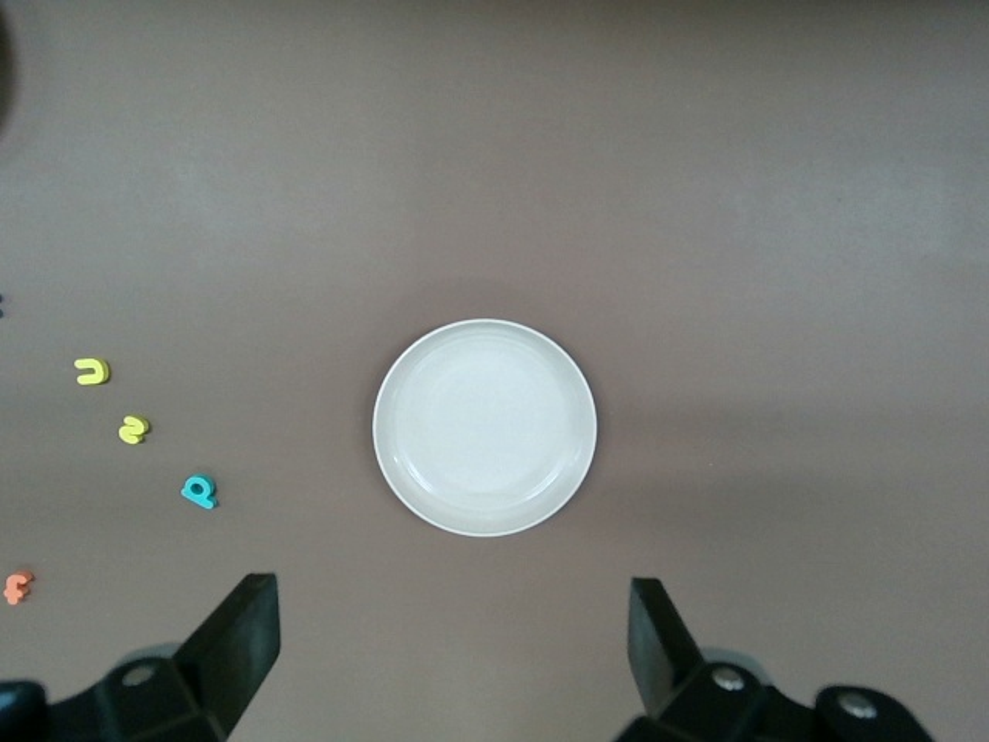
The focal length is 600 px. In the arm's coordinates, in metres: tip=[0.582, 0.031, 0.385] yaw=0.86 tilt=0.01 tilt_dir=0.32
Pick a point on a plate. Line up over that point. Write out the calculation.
Plate: pixel (486, 421)
Going straight down, the gripper lands at: (477, 387)
Offset right in the picture ≈ 0.007 m
Offset up in the picture ≈ -0.031 m
Picture right, in the arm's axes = (cos(yaw), sin(yaw)) = (cos(0.86), sin(0.86)) = (0.652, 0.758)
Picture up, in the arm's axes = (-sin(yaw), cos(yaw)) = (-0.758, 0.652)
Move = offset right × picture right + offset up × picture up = 0.007 × (0.652, 0.758) + (-0.031) × (-0.758, 0.652) = (0.028, -0.015) m
Goal = tip + move = (0.582, 0.031) + (0.028, -0.015) = (0.610, 0.016) m
Distance to move = √(0.028² + (-0.015)²) = 0.032 m
Lined up before the move (within 0.02 m)? 0.032 ≥ 0.02, so no
